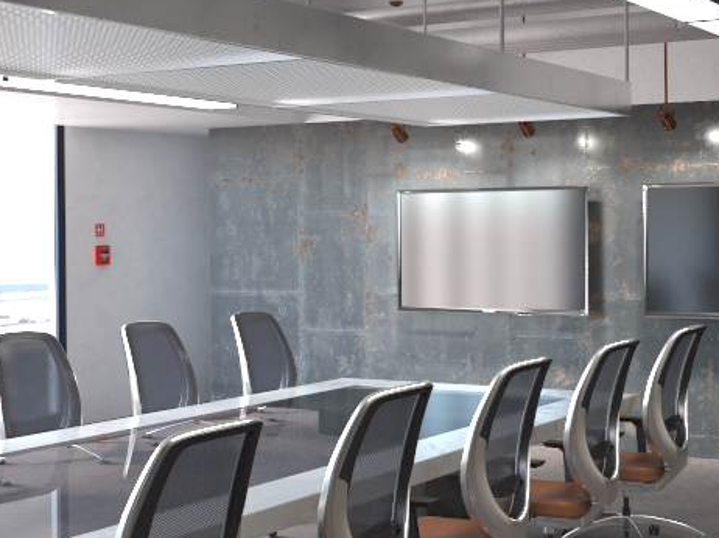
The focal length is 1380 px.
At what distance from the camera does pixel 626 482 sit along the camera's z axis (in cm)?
696

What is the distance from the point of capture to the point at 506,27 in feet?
27.9

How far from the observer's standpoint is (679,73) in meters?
9.75

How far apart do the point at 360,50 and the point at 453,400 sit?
2474mm

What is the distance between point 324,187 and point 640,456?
4892 millimetres

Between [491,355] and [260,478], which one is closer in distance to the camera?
[260,478]

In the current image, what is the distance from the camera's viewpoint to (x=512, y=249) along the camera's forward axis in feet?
34.0

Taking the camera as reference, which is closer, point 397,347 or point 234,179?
point 397,347

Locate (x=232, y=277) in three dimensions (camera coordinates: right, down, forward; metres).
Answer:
(-1.09, 0.07, 11.93)

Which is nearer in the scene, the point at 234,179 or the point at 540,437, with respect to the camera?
the point at 540,437

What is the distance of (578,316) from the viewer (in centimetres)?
1022

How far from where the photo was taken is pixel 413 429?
4607 mm

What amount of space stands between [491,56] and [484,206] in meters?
4.14

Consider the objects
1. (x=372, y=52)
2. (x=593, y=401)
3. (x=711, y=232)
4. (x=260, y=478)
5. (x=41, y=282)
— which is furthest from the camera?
(x=41, y=282)

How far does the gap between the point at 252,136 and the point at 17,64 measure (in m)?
6.35

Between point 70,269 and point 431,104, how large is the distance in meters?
5.39

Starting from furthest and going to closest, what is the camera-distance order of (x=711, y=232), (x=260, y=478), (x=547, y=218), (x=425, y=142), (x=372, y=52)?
(x=425, y=142) → (x=547, y=218) → (x=711, y=232) → (x=372, y=52) → (x=260, y=478)

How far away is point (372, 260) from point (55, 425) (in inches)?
184

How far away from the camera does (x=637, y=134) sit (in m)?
9.93

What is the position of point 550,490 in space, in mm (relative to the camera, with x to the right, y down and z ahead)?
(870, 1010, 6290)

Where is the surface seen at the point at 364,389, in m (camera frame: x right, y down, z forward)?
(0.03, 0.68, 7.82)

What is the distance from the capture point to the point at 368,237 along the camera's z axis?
11185 mm

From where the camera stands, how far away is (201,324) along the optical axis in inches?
525
